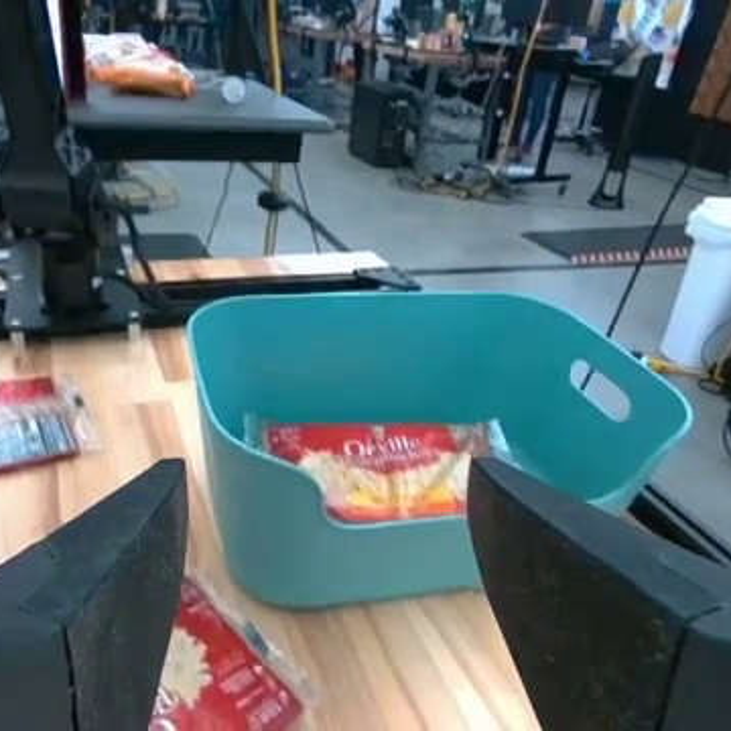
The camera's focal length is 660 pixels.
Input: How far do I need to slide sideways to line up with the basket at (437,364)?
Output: Right: 11.6 cm
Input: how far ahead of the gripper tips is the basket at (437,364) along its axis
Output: 38.0 cm
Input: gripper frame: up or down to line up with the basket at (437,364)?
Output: Down
